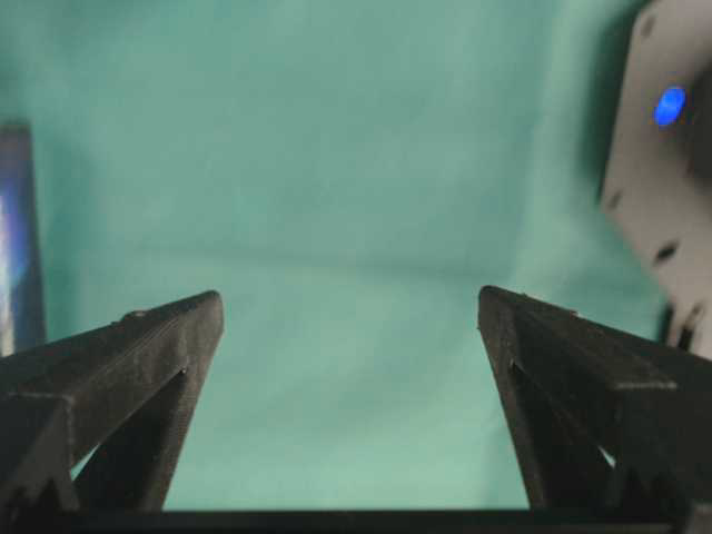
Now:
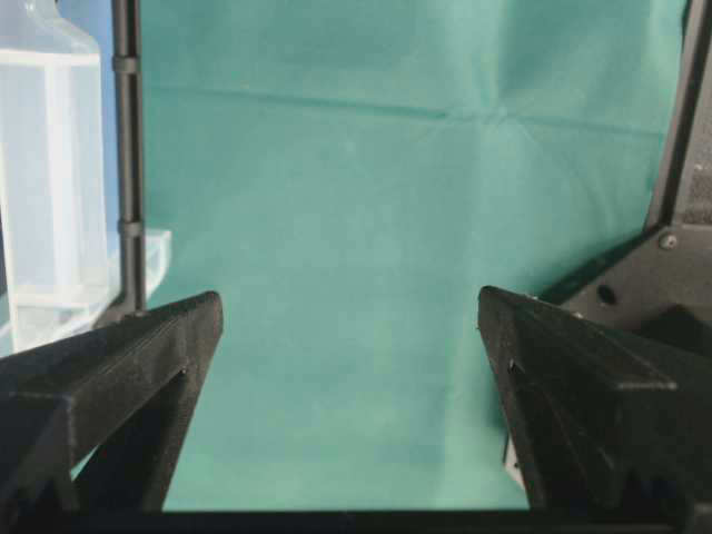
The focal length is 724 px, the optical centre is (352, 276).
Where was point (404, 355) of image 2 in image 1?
[485, 72]
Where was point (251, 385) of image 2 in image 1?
[315, 111]
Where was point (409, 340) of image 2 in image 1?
[491, 54]
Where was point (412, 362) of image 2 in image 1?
[493, 81]
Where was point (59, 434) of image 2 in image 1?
on the gripper
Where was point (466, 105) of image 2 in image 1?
out of view
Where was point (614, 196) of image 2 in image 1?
out of view
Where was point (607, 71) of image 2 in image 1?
out of view
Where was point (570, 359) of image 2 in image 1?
on the gripper
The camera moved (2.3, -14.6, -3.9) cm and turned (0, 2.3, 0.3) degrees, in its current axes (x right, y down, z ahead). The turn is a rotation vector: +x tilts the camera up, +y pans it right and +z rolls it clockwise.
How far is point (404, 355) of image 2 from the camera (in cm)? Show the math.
Same point in image 1: (485, 72)
Lens distortion: small
Without the rotation = (485, 72) rotated by (0, -2.3, -0.3) degrees = (454, 73)
Shift in y = 73 - 355 = -282 px
Pixels from centre = 73 - 276 = -203 px
Depth = (focal length × move down - pixels from centre × move ahead) / shift = (724 × (-14.6) - (-203) × (-3.9)) / (-282) = (-10570.4 - 791.7) / (-282) = -11362.1 / (-282) = 40.3 cm
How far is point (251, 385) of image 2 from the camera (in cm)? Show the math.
Same point in image 1: (315, 111)
Lens distortion: small
Without the rotation = (315, 111) rotated by (0, -2.3, -0.3) degrees = (285, 111)
Shift in y = 111 - 385 = -274 px
Pixels from centre = 111 - 276 = -165 px
Depth = (focal length × move down - pixels from centre × move ahead) / shift = (724 × (-14.6) - (-165) × (-3.9)) / (-274) = (-10570.4 - 643.5) / (-274) = -11213.9 / (-274) = 40.9 cm
